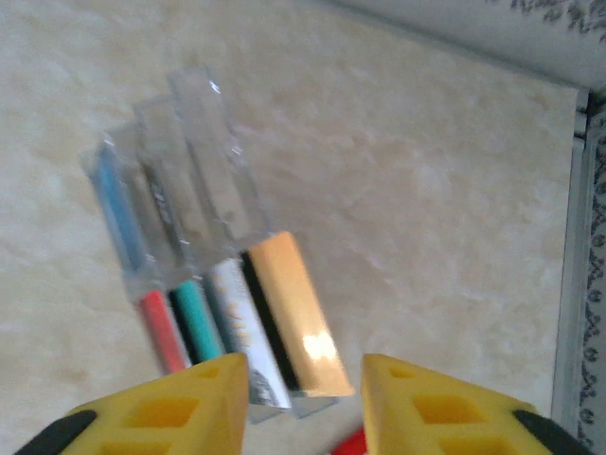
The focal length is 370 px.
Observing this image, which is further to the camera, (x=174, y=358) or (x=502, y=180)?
(x=502, y=180)

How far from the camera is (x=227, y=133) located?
0.217 meters

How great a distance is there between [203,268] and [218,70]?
0.184m

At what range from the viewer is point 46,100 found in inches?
11.24

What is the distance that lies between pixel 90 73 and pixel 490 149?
35.5cm

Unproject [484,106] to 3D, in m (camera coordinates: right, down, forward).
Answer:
(0.175, -0.120, 0.357)

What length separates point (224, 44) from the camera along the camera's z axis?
1.044 feet

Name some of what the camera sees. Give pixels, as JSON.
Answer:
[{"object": "clear tray", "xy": [204, 142]}]

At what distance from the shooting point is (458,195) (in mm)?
338

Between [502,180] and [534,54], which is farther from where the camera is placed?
[534,54]

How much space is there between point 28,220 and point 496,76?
430mm

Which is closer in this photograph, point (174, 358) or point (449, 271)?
point (174, 358)

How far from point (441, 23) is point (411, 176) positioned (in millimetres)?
157

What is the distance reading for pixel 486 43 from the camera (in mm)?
366

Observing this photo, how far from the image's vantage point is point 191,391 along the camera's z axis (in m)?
0.070

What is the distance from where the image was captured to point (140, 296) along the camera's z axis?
10.37 inches

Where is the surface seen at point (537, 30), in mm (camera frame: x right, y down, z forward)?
(220, -189, 347)

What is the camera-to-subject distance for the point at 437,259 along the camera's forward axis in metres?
0.325
